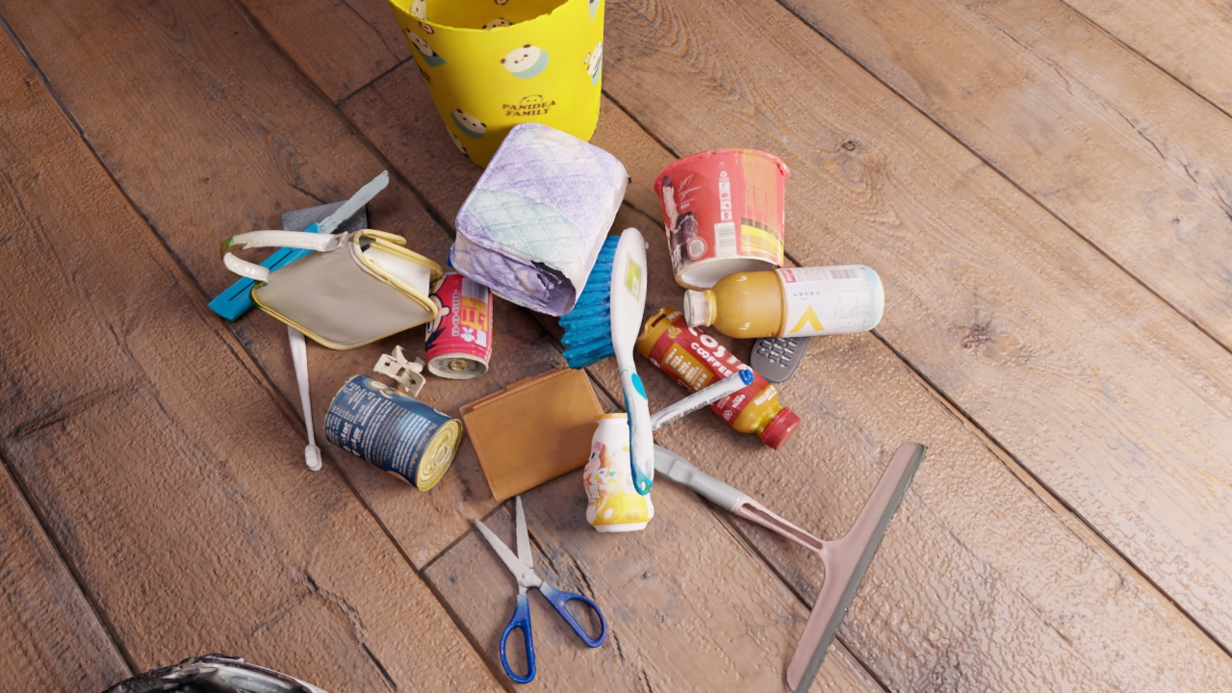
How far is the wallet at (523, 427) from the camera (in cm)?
87.0
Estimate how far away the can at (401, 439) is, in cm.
85.0
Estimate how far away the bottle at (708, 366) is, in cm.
86.8
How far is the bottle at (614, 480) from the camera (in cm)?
82.4
